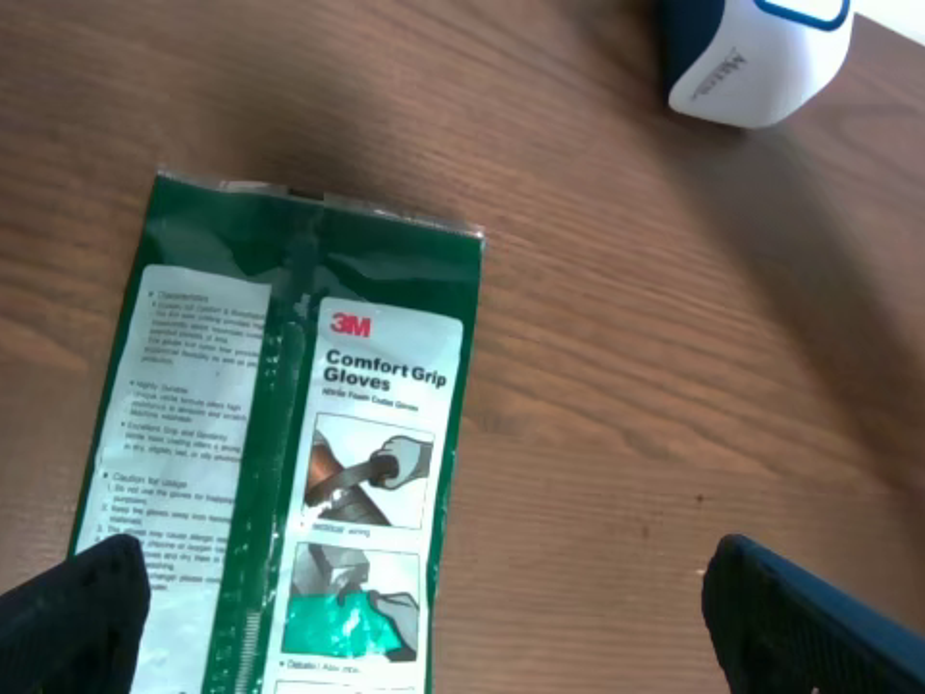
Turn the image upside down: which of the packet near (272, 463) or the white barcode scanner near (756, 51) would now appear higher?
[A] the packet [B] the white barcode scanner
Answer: [A] the packet
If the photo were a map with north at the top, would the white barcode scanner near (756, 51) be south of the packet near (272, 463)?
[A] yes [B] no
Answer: [B] no
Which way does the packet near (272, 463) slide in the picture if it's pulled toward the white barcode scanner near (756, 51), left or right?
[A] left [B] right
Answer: [B] right
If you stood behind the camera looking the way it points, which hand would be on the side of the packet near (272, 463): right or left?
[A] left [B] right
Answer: [A] left
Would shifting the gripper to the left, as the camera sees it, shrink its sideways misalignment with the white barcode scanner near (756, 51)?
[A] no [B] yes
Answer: [A] no
